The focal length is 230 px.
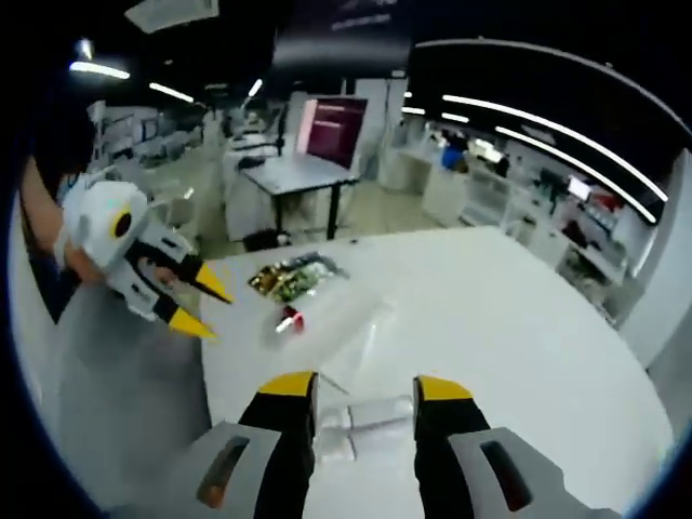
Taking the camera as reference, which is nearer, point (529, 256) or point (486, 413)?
point (486, 413)

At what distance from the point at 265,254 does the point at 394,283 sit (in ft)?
0.947

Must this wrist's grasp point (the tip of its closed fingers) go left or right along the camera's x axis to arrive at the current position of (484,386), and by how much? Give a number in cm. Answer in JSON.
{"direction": "right", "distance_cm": 19.1}

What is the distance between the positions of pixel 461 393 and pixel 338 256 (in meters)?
0.456

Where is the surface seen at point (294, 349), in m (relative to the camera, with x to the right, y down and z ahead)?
(-0.095, 0.116, 0.310)

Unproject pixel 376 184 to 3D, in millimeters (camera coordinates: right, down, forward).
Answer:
(277, -1432, 3634)

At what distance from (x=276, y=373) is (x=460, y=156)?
114.04 inches

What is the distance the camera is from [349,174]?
60.5 centimetres

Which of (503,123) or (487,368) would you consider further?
(503,123)

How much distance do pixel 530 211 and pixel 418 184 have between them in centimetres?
180.6

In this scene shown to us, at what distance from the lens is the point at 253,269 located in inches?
17.06

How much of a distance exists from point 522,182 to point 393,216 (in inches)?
131.82

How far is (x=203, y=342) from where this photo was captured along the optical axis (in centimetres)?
27.8

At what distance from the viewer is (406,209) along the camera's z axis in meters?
2.917

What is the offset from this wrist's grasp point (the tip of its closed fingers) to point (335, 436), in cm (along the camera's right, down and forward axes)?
(-3.9, 13.1, 8.0)

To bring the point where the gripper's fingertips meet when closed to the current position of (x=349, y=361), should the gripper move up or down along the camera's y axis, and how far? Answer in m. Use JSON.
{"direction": "down", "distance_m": 0.076}

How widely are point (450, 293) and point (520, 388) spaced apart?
0.261 metres

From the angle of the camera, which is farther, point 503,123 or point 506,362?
point 503,123

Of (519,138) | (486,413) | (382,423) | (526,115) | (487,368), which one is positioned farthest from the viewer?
(519,138)

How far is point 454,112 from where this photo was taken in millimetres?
3715

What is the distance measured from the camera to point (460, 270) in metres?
0.570

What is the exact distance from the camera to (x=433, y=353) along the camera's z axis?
34.5cm

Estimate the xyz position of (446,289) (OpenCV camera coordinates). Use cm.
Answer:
(19.4, 4.3, 49.2)

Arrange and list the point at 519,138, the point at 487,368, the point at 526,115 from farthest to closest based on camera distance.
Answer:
the point at 519,138, the point at 526,115, the point at 487,368

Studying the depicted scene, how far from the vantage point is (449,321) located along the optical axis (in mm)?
410

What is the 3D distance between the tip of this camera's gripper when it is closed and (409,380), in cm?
21.0

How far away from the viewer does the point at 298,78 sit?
514 mm
